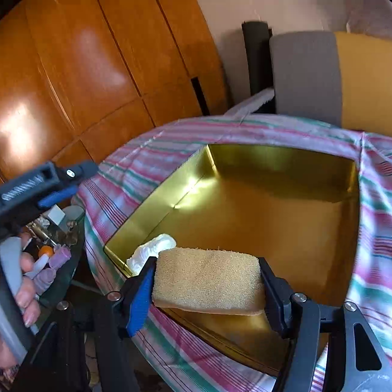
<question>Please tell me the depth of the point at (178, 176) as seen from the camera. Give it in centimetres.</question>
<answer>32.0 centimetres.</answer>
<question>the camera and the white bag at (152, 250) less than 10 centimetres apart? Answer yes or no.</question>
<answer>No.</answer>
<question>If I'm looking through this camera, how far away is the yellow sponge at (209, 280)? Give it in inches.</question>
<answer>3.8 inches.</answer>
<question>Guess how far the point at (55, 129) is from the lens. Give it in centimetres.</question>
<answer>60.0 centimetres.</answer>
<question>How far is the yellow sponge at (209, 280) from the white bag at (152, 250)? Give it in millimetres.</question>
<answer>139 millimetres.</answer>
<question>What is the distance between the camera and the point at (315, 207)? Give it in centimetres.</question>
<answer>21.9 centimetres.</answer>
